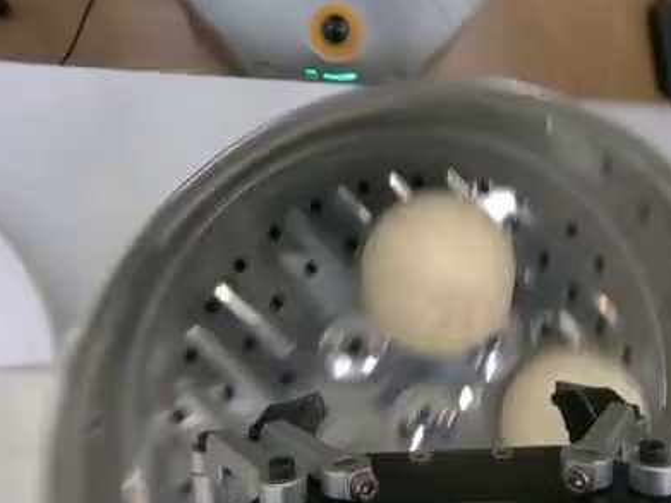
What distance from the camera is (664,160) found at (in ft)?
0.697

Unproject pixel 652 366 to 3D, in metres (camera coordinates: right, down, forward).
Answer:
(0.174, 0.063, 0.288)

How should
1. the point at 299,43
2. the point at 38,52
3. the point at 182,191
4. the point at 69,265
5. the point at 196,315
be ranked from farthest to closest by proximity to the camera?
1. the point at 38,52
2. the point at 299,43
3. the point at 69,265
4. the point at 196,315
5. the point at 182,191

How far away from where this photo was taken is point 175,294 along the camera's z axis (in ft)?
0.868

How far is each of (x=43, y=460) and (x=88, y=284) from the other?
20.4 cm

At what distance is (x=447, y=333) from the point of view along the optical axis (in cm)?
24.2

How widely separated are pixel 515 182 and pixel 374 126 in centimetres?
7.9

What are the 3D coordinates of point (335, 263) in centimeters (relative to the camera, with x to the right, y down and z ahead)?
(0.1, 0.6, 27.7)

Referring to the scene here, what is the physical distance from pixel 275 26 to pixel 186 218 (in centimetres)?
80.1

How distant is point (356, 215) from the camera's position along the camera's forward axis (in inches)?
10.90

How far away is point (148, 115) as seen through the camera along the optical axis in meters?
0.408

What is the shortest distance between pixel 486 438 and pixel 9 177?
0.346 m

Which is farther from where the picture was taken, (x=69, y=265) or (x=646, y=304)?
(x=69, y=265)

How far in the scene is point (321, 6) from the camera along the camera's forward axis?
0.928 meters

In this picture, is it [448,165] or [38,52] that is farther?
[38,52]

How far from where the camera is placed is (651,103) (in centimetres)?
122.2

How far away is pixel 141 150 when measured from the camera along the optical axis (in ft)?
1.344

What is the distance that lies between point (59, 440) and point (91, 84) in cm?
26.4

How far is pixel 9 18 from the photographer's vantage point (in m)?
1.119

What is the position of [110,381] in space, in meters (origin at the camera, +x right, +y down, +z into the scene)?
(-0.088, 0.052, 0.235)

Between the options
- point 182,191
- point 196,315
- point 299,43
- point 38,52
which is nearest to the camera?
point 182,191

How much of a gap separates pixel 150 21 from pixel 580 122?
1097mm

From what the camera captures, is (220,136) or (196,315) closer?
(196,315)
